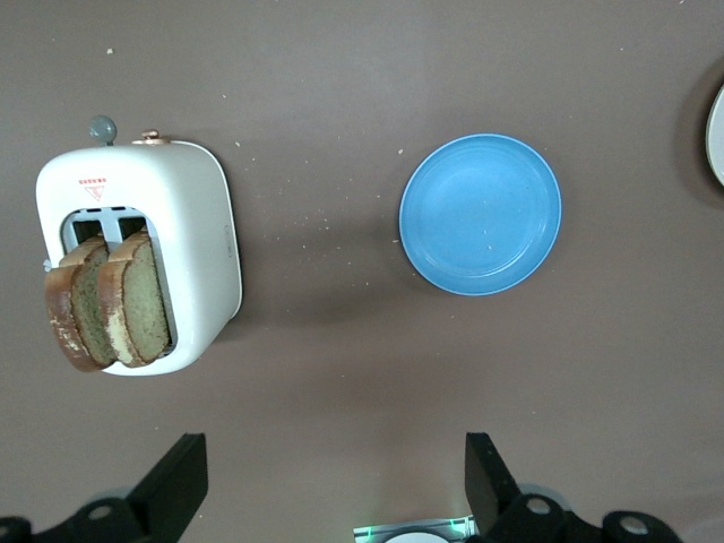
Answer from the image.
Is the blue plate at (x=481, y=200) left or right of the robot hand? right
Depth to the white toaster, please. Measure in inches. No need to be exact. 15
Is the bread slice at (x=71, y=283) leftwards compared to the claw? yes
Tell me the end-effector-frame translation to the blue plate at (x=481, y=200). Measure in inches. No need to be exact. 6 right, 5 up and 15 forward
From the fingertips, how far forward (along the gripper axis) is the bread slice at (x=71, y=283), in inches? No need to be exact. 7
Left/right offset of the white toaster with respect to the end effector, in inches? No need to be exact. 7 left
